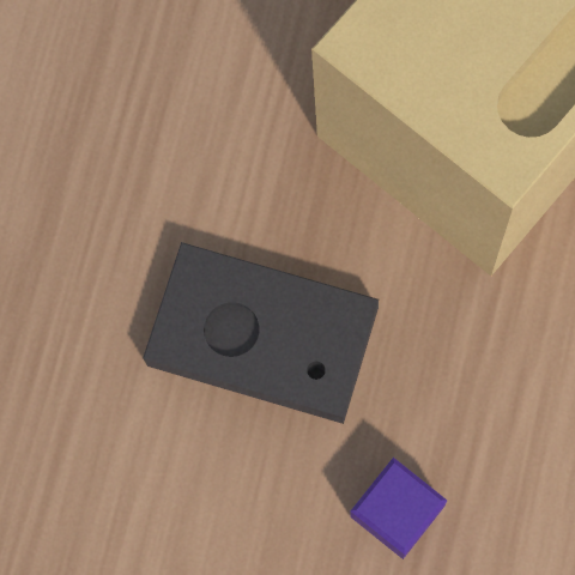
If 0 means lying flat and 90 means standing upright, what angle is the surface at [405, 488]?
0 degrees
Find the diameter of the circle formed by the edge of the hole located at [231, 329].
1.6 cm
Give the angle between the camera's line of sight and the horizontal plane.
76 degrees
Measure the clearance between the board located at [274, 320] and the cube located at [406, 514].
1.9 cm
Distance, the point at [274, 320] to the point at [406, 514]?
6.9 cm
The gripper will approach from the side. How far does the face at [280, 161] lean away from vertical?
90 degrees
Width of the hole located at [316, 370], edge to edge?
0.5 cm
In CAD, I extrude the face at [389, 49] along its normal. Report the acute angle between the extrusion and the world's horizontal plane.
90 degrees
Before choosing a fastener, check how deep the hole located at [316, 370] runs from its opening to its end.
1.0 cm
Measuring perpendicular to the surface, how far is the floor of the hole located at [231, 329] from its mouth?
0.4 cm
